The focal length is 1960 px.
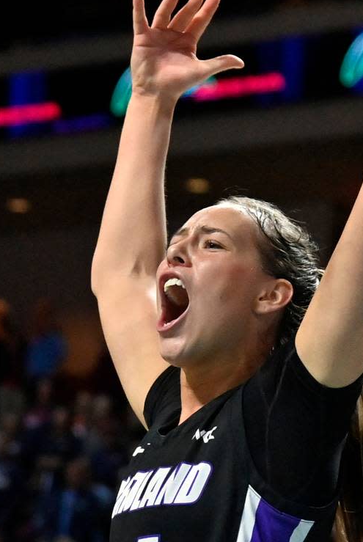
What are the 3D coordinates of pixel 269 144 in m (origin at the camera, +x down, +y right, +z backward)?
(-1.45, 1.01, -22.50)

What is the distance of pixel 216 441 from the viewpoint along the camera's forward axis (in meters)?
3.48

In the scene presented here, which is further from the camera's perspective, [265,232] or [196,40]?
[196,40]

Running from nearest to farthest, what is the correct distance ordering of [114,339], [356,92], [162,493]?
[162,493]
[114,339]
[356,92]

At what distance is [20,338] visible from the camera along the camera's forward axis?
24113 millimetres

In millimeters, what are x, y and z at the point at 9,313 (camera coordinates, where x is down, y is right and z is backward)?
(564, -2284, -26091)

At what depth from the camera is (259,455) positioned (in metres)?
3.42

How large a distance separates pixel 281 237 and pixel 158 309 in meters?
0.28

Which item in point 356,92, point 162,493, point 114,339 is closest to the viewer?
point 162,493

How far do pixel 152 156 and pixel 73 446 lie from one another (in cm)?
1557

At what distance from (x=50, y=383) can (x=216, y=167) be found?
139 inches

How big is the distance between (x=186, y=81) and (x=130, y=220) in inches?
14.1

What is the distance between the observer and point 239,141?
22578mm

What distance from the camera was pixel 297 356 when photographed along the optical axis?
132 inches

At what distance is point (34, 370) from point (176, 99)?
18902 mm

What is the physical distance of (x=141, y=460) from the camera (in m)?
3.62

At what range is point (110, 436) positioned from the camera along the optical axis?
19510mm

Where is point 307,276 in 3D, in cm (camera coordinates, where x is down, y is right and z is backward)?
(1, 24, -373)

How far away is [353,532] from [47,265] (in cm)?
2447

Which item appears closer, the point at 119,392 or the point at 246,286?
the point at 246,286

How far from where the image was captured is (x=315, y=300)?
332 centimetres

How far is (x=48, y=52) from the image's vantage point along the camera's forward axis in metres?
24.4
